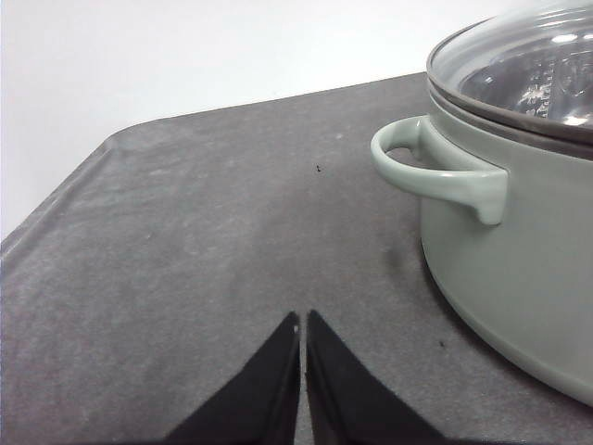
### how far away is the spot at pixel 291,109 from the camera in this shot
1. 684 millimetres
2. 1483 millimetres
1

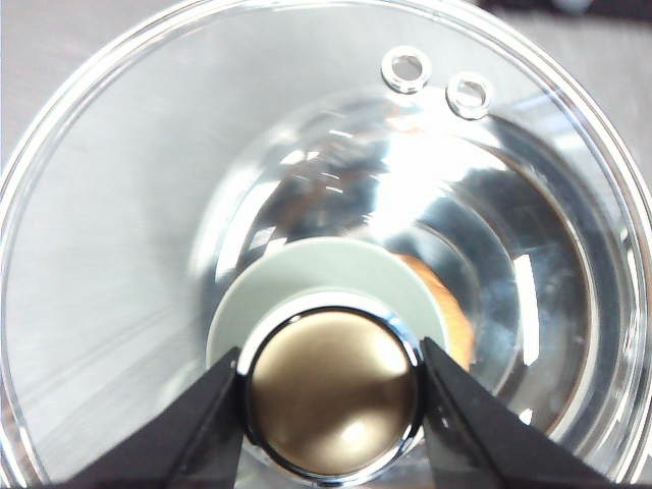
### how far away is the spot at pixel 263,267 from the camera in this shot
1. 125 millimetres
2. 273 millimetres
1

